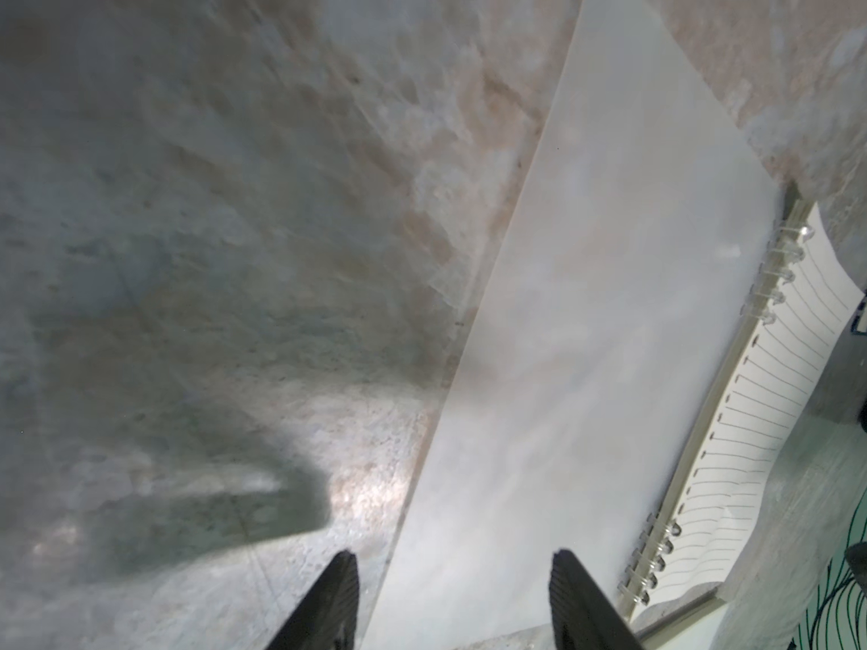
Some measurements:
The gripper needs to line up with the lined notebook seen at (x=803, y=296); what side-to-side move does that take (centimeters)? Looks like 20.0 cm right.
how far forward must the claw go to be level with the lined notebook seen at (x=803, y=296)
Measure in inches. Still 5.7 in.
